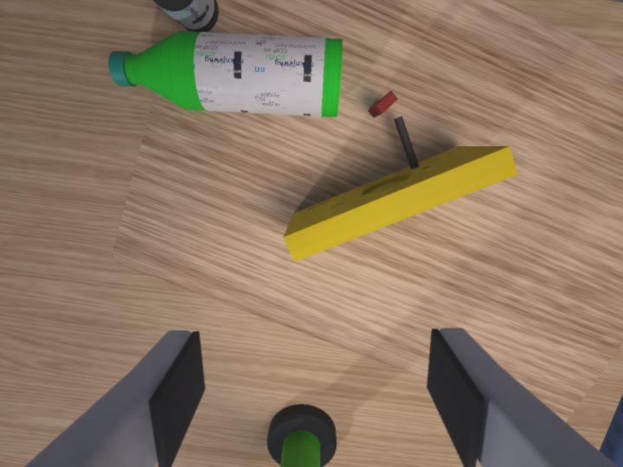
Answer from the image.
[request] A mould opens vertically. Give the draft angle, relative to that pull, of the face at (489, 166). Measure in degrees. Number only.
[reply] 90
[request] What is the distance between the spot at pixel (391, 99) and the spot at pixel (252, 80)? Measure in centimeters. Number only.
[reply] 12
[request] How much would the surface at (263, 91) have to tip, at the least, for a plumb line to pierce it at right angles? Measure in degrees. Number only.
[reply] 31
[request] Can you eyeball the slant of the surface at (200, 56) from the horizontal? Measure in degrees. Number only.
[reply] 12
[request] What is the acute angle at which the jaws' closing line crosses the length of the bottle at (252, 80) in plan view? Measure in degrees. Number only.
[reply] 4
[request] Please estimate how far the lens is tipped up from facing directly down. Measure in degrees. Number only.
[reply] 14
